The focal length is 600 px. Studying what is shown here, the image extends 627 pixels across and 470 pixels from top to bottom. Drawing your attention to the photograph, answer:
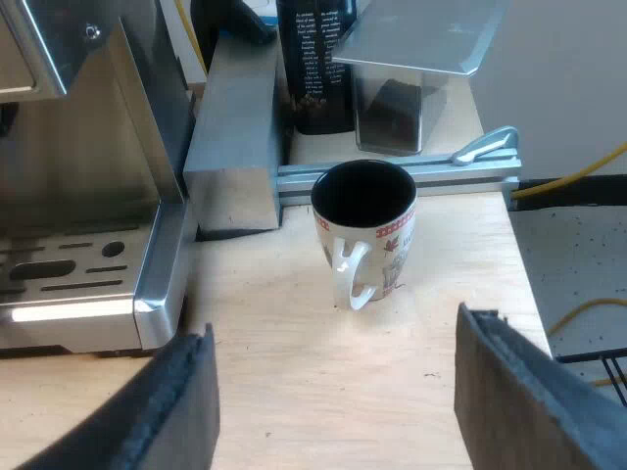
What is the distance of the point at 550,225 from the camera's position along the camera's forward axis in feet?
5.61

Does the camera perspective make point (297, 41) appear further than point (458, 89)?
No

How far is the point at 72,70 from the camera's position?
0.35 meters

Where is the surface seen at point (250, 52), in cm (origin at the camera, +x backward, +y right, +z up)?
(-70.1, -8.4, 22.6)

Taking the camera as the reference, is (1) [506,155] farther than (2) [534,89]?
No

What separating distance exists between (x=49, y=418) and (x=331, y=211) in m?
0.27

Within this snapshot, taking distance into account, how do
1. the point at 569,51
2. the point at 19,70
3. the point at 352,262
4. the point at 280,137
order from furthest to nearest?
the point at 569,51
the point at 280,137
the point at 352,262
the point at 19,70

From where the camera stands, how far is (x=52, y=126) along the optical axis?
0.50 metres

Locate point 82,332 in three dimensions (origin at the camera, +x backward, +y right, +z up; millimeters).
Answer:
(-467, -186, -67)

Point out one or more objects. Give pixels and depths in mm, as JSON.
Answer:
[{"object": "metal stand", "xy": [407, 69], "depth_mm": 549}, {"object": "dark bag", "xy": [315, 64], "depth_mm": 635}, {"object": "white patterned mug", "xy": [364, 230], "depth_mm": 436}, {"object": "machine", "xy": [78, 147], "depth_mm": 518}]

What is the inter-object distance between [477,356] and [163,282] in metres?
0.40

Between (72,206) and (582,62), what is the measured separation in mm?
1222

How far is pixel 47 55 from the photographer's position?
0.33 m

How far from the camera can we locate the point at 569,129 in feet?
4.95

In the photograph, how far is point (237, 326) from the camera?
1.674 ft

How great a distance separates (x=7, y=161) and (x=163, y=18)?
0.20 metres

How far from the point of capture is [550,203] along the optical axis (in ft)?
5.65

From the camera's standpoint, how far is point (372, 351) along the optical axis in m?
0.48
